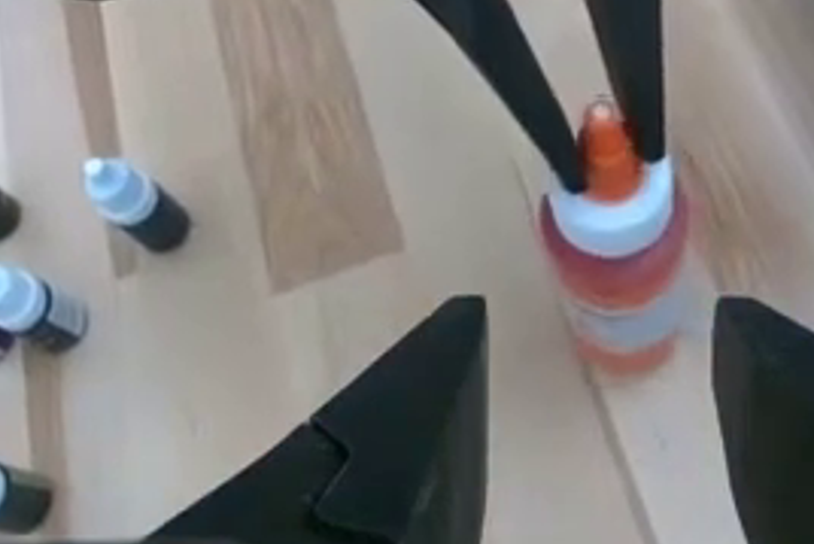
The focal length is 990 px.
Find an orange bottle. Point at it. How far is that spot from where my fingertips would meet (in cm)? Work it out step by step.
Where the fingertips would meet: at (601, 333), depth ≈ 10.9 cm
Orange bottle: at (615, 223), depth ≈ 20.5 cm
Forward = object depth - fingertip depth = 20.5 - 10.9 = 9.6 cm
Right of the fingertips ≈ 1.2 cm
Down from the fingertips ≈ -0.6 cm
Total distance = sqrt(forward^2 + right^2 + down^2) = sqrt(9.6^2 + 1.2^2 + (-0.6)^2) = 9.7 cm
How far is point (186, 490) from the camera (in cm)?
29.9
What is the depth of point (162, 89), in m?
0.369
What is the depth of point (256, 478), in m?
0.066
